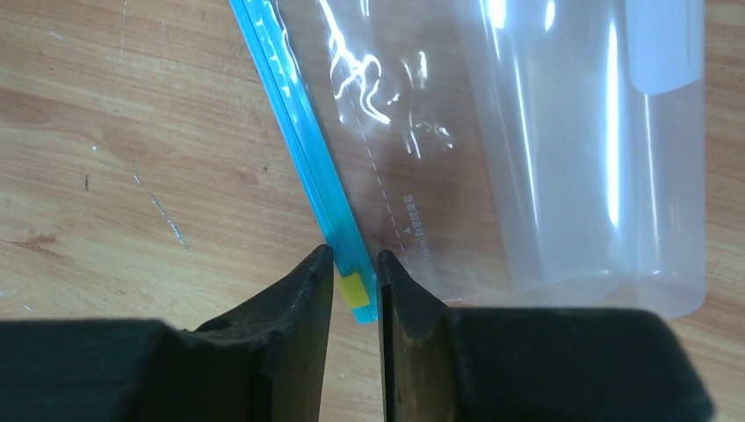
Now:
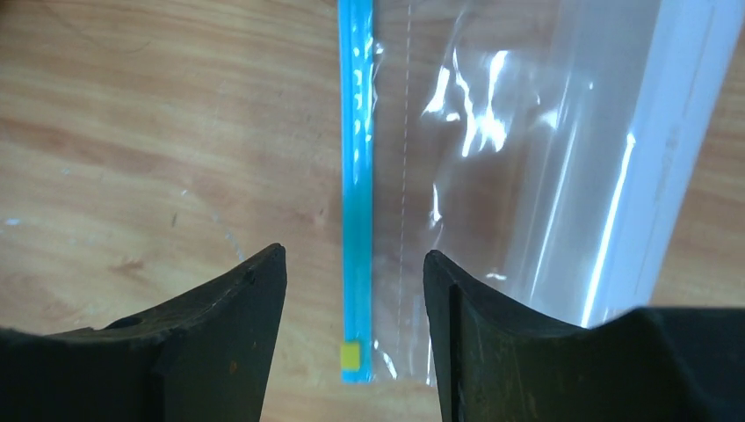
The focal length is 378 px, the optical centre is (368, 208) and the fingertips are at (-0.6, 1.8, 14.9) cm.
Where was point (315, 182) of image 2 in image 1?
[255, 132]
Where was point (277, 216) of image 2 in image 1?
[212, 176]
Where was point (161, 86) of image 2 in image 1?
[44, 5]
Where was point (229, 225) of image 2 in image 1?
[155, 188]
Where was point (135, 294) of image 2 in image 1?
[52, 273]
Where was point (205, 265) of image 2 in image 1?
[132, 237]
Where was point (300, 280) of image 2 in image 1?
[245, 251]
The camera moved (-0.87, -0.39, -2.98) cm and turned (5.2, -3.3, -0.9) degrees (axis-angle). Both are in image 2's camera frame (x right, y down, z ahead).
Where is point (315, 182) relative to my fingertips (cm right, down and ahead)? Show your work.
Same point in image 1: (255, 132)
Lens distortion: small
Without the rotation = (255, 132) rotated by (-5.2, 3.3, 0.9) degrees = (281, 166)
Shift in x = 281 - 315 = -34 px
Pixels from centre = 281 - 368 = -87 px
Depth = (focal length * move right - pixels from centre * move ahead) / shift = (378 * (-0.87) - (-87) * (-2.98)) / (-34) = (-328.86 - 259.26) / (-34) = -588.12 / (-34) = 17.3 cm
Right of the camera = (x - centre x) * depth / focal length = (315 - 368) * 17.3 / 378 = -2.4 cm
Down from the camera = (y - centre y) * depth / focal length = (182 - 208) * 17.3 / 378 = -1.2 cm
Offset = (right, down, depth) - fingertips = (-2.4, -1.2, 17.3) - (-0.6, 1.8, 14.9) = (-1.8, -3.0, 2.4) cm
Between the fingers? no
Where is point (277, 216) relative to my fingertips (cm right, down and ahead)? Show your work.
Same point in image 1: (212, 176)
Lens distortion: small
Without the rotation = (212, 176) rotated by (-5.2, 3.3, 0.9) degrees = (238, 208)
Shift in x = 238 - 277 = -39 px
Pixels from centre = 238 - 368 = -130 px
Depth = (focal length * move right - pixels from centre * move ahead) / shift = (378 * (-0.87) - (-130) * (-2.98)) / (-39) = (-328.86 - 387.4) / (-39) = -716.26 / (-39) = 18.4 cm
Right of the camera = (x - centre x) * depth / focal length = (277 - 368) * 18.4 / 378 = -4.4 cm
Down from the camera = (y - centre y) * depth / focal length = (216 - 208) * 18.4 / 378 = 0.4 cm
Offset = (right, down, depth) - fingertips = (-4.4, 0.4, 18.4) - (-0.6, 1.8, 14.9) = (-3.8, -1.4, 3.5) cm
Between the fingers? no
